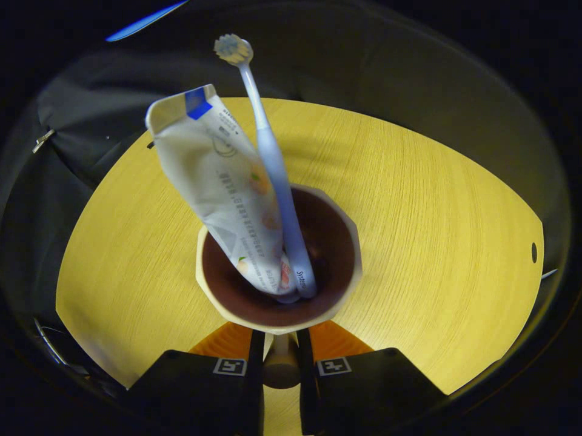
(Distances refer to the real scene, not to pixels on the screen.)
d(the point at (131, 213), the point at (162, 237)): 11 cm.
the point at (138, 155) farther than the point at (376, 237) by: 12 cm.
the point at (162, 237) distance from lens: 25 cm.
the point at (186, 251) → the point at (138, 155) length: 35 cm.
